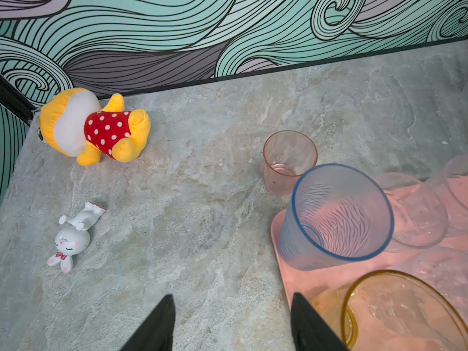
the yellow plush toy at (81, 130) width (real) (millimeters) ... 113
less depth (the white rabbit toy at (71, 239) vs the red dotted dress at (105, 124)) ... white rabbit toy
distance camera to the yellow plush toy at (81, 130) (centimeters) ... 35
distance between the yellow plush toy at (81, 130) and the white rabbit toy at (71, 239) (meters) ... 0.17
